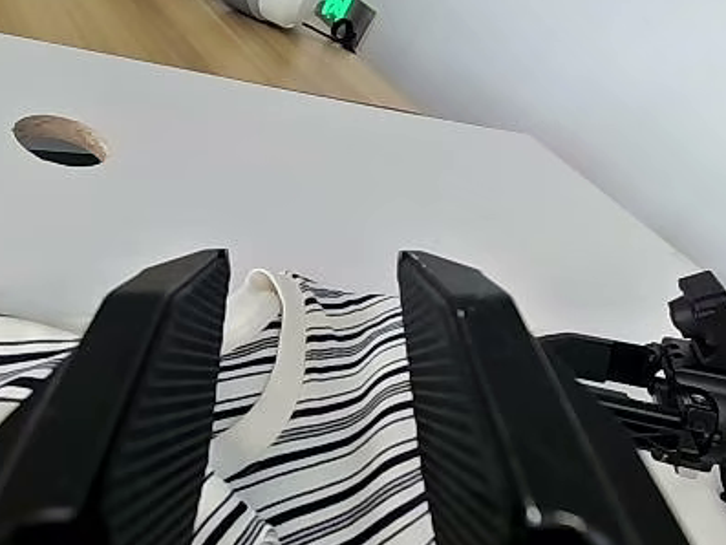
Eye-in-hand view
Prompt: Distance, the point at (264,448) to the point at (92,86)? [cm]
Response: Looks like 27.0 cm.

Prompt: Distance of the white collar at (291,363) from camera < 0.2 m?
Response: Nope.

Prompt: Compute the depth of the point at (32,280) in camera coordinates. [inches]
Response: It's roughly 8.6 in from the lens.

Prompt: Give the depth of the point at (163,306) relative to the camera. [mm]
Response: Roughly 70 mm.

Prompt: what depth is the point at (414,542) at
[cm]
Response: 22.2 cm, roughly.

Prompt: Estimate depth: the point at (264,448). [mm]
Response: The depth is 215 mm.

